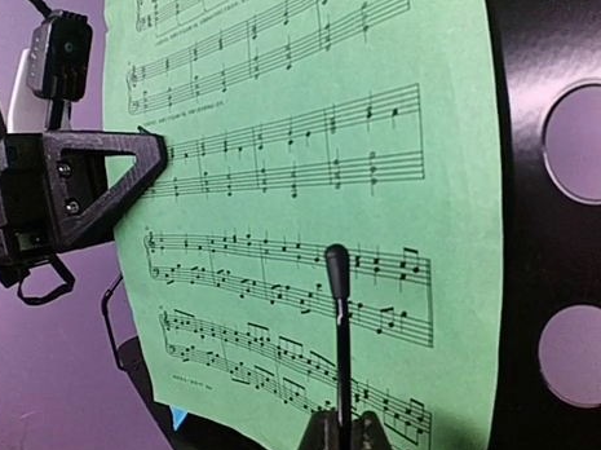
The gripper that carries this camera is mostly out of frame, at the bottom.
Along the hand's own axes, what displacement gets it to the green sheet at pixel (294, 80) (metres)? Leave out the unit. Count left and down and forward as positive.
(+0.017, -0.065, +0.081)

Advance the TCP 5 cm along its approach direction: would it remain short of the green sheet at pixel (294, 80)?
yes

